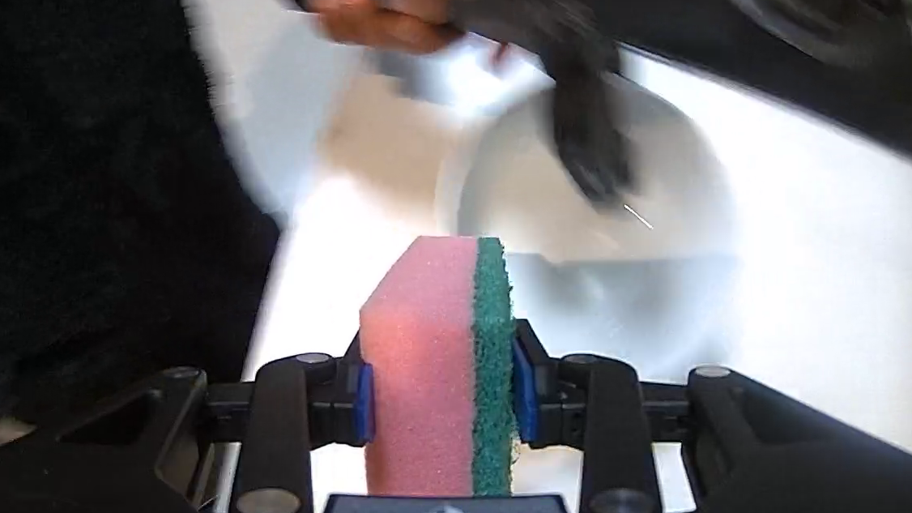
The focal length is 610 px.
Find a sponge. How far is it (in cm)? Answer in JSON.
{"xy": [446, 384], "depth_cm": 11.0}
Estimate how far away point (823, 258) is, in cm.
39.8
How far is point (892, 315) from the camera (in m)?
0.39
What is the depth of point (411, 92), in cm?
39.4
